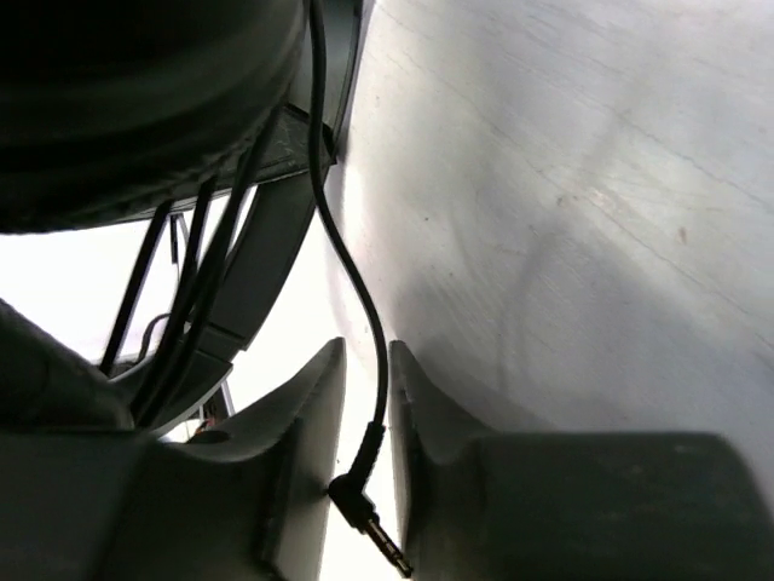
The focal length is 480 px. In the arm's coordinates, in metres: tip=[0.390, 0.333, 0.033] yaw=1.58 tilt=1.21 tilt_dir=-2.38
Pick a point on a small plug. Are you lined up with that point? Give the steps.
Small plug: pixel (345, 493)
Spot straight below the gripper: (402, 345)
Offset right in the image: about 0.027 m (measured parallel to the ground, though from here the point appears left of the landing spot)
Offset up in the image: about -0.029 m
Image right, in the arm's axes = (cos(yaw), sin(yaw)) = (cos(1.58), sin(1.58)) = (-0.009, 1.000)
Image up, in the arm's axes = (-sin(yaw), cos(yaw)) = (-1.000, -0.009)
Move = offset right * image right + offset up * image up = 0.027 * (-0.009, 1.000) + (-0.029) * (-1.000, -0.009) = (0.029, 0.027) m
New position = tip + move = (0.390, 0.333) + (0.029, 0.027) = (0.419, 0.360) m
Distance to move = sqrt(0.029^2 + 0.027^2) = 0.040 m
Lined up (within 0.02 m)? 0.040 >= 0.02, so no
